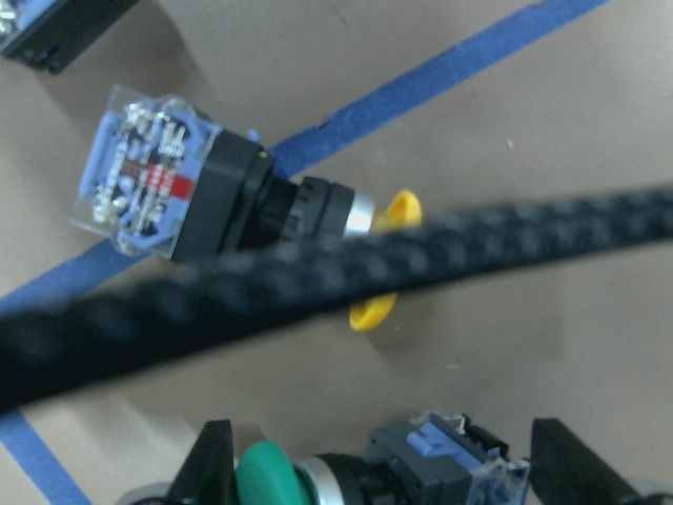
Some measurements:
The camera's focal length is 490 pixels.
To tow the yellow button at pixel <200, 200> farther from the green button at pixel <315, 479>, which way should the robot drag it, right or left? left
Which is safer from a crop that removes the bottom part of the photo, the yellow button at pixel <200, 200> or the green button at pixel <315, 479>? the yellow button
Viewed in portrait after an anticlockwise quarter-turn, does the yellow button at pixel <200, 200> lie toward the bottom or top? bottom
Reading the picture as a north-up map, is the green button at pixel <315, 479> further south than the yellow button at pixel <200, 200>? yes
